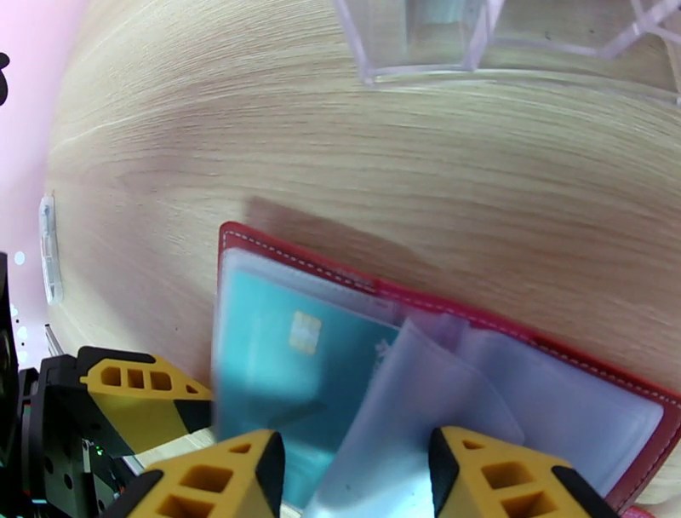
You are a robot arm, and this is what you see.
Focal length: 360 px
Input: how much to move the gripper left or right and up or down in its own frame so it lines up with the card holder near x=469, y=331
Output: 2.7 centimeters to the right and 3.2 centimeters up
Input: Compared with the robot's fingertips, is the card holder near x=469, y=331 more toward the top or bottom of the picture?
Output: top
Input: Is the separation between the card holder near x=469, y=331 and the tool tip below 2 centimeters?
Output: no
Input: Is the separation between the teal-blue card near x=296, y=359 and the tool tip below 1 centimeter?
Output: no
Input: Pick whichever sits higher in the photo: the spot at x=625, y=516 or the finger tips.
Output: the finger tips
